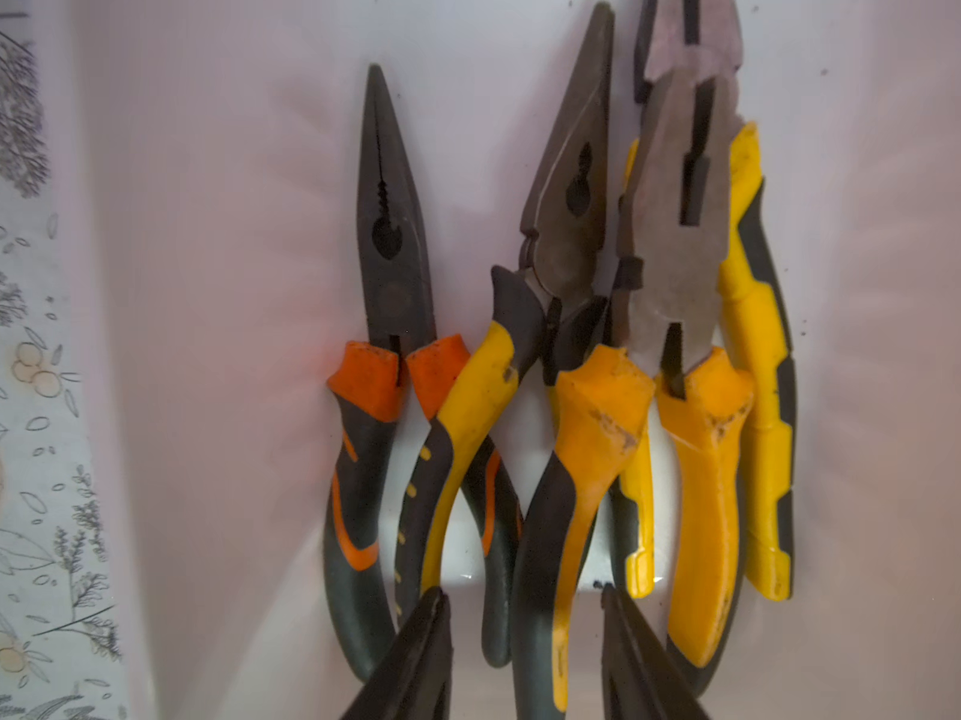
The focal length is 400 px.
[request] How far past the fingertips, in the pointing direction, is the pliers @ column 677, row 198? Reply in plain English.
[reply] 1.3 inches along the approach axis.
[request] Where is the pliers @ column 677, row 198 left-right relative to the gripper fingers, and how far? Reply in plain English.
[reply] Maybe 1.2 inches right.
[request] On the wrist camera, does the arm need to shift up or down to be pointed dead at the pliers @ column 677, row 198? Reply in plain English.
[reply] Move the hand up.
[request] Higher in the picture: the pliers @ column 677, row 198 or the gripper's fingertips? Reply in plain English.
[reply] In the picture, the pliers @ column 677, row 198 appears higher than the gripper's fingertips.
